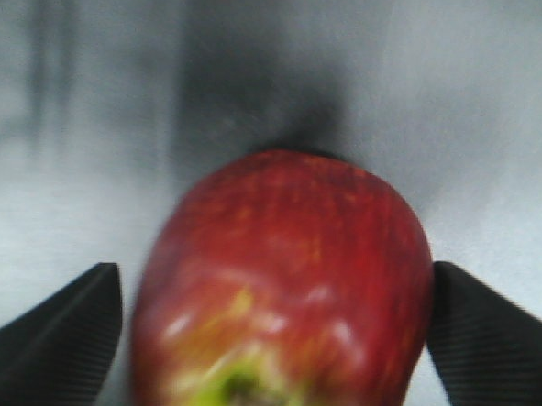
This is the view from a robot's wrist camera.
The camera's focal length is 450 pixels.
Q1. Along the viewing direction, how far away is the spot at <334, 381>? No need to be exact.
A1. 3 inches

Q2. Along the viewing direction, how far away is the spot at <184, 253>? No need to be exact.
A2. 4 inches

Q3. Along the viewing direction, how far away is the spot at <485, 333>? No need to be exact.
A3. 4 inches

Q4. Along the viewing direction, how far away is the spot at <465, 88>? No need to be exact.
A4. 5 inches

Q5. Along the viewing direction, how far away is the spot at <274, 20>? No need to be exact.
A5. 5 inches

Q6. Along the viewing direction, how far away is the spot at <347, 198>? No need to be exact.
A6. 4 inches

